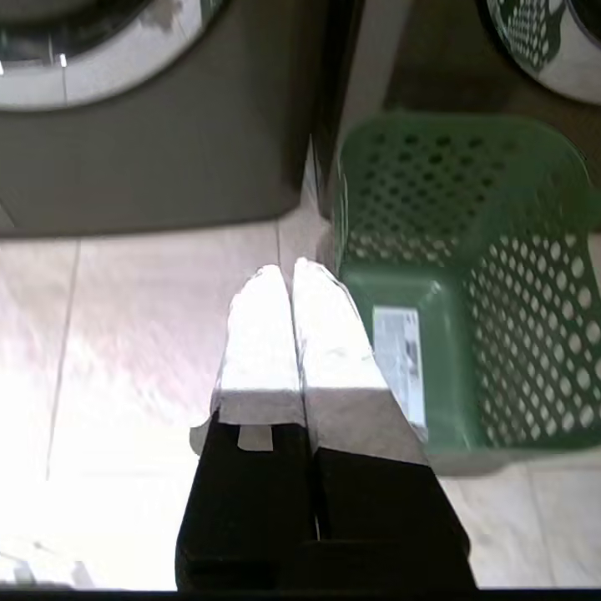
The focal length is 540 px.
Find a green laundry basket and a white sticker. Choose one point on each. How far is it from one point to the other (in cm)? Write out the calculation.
Green laundry basket: pixel (469, 211), depth ≈ 74.0 cm
White sticker: pixel (395, 320), depth ≈ 83.8 cm
Difference across the image ≈ 16.9 cm
Depth difference = 83.8 − 74.0 = 9.8 cm
Total distance = √(difference across the image² + depth difference²) = √(16.9² + 9.8²) = 19.5 cm
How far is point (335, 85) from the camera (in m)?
0.705
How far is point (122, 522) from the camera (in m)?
0.707
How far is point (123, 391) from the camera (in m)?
0.787
